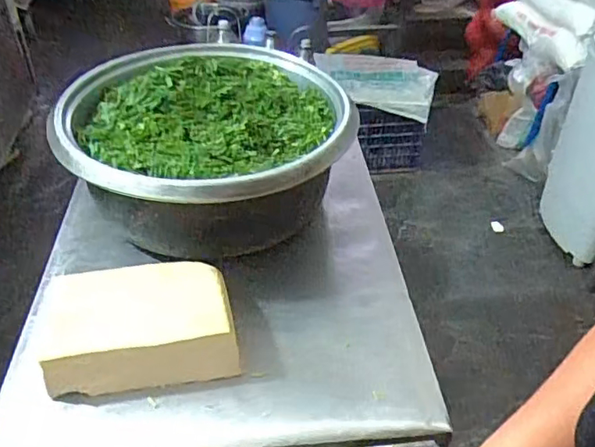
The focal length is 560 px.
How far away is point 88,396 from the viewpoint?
61.3cm

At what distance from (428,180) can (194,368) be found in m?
1.720

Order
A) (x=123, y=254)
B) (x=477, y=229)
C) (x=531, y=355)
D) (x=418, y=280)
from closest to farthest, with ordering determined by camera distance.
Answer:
(x=123, y=254), (x=531, y=355), (x=418, y=280), (x=477, y=229)

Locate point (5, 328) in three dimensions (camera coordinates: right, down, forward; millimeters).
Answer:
(-980, 352, 1866)

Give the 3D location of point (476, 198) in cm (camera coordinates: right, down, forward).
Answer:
(68.5, -9.7, 213.0)

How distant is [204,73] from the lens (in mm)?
832

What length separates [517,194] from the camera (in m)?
2.104

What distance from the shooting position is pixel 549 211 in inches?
73.28

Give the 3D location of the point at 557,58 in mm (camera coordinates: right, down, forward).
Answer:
(935, -593, 2001)

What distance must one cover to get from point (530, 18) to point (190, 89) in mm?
1719

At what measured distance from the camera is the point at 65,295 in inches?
25.98

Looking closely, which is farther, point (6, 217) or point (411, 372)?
point (6, 217)

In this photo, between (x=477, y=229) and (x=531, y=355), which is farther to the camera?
(x=477, y=229)

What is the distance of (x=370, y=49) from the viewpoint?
7.796ft

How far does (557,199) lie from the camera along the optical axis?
1.849 meters

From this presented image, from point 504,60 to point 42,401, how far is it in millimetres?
2349

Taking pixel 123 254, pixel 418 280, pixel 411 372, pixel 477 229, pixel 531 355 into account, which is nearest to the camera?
pixel 411 372

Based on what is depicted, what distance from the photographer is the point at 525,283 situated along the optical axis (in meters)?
1.890

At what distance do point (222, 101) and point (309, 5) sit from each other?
209.9 centimetres

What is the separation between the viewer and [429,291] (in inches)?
72.20

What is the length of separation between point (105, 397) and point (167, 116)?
0.384 m

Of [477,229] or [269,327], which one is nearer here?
[269,327]

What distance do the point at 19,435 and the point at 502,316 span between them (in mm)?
1552
